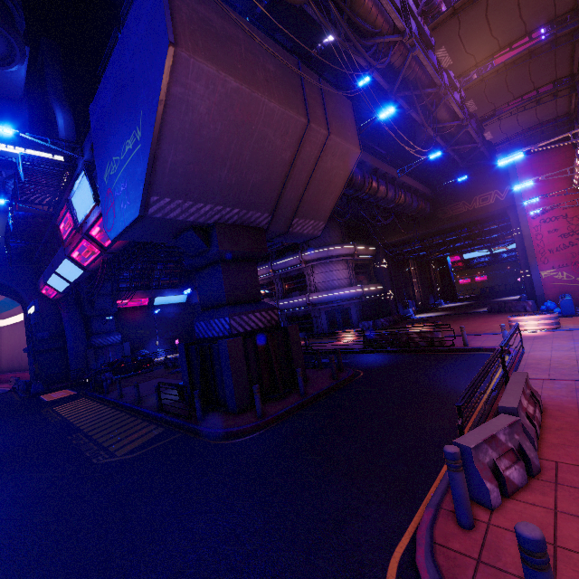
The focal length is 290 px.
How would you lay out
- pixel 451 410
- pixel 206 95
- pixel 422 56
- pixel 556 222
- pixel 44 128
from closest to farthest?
pixel 451 410
pixel 206 95
pixel 422 56
pixel 556 222
pixel 44 128

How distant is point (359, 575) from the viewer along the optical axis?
3854mm

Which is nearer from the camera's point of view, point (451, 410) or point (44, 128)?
point (451, 410)

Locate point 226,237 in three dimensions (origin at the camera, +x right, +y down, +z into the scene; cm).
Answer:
(-263, -218, 1212)

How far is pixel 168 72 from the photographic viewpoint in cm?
793

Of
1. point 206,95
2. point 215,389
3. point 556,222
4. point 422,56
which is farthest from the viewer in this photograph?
point 556,222

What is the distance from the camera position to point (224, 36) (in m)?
9.17

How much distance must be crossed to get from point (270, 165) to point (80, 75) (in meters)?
60.8

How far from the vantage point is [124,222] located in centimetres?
1062

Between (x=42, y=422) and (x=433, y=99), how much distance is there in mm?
27813

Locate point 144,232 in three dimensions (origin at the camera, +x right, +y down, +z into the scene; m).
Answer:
(-5.82, -2.27, 11.61)

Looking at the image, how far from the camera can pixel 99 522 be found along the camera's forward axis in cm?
590

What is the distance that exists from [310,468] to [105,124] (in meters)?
13.9

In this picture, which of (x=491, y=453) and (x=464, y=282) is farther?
(x=464, y=282)

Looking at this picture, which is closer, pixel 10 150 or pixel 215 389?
pixel 215 389

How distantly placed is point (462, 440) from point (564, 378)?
6880mm

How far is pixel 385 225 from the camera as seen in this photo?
33.7 metres

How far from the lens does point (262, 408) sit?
10688mm

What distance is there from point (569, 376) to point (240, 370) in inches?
419

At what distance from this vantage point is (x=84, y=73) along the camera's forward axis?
165ft

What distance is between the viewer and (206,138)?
31.7ft

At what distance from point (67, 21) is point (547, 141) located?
74.2 m

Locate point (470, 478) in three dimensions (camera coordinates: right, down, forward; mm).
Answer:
(2844, 2957, 4539)
